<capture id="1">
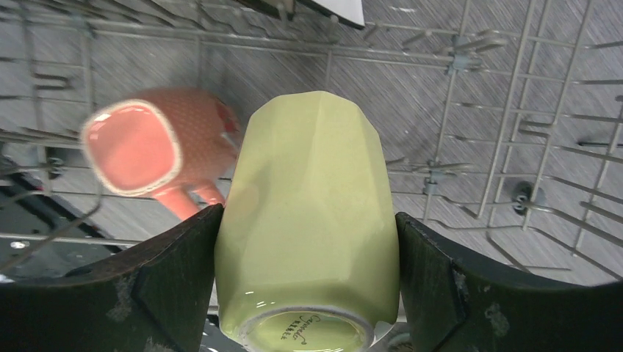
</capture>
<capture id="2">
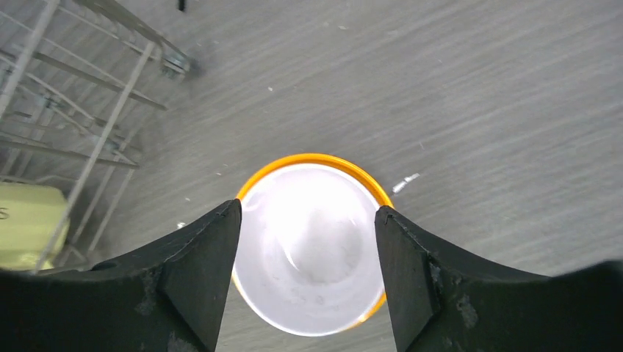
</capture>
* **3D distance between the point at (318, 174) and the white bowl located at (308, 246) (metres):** 0.056
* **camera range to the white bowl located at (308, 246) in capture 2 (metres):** 0.229
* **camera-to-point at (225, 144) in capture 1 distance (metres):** 0.227
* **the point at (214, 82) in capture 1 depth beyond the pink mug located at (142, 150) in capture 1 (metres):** 0.131
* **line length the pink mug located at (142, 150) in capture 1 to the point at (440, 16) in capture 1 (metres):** 0.277
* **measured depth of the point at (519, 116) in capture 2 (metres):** 0.266
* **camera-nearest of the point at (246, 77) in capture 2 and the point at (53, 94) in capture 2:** point at (246, 77) in capture 2
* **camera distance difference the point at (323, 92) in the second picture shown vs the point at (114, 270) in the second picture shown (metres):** 0.243
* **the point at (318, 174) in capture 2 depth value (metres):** 0.209
